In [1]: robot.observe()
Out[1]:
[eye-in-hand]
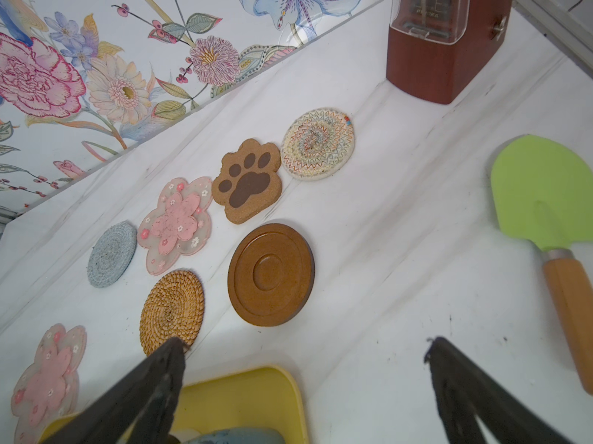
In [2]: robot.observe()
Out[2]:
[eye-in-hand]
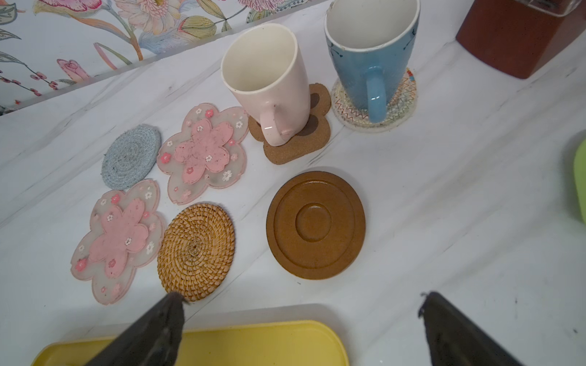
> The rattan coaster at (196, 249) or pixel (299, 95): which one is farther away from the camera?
The rattan coaster at (196, 249) is further away.
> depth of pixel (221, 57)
About 16.3 in.
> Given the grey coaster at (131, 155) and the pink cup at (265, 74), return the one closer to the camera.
The pink cup is nearer.
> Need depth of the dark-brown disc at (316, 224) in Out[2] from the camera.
Approximately 10.6 in.
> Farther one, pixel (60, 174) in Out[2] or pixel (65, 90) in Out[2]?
The farther one is pixel (65, 90) in Out[2].
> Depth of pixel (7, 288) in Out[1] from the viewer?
It's roughly 21.6 in from the lens.
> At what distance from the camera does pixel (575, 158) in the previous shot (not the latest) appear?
It's roughly 8.0 in from the lens.
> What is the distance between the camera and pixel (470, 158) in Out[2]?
9.7 in from the camera.
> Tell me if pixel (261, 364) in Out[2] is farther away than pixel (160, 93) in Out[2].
no
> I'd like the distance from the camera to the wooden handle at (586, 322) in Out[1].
6.2 in.
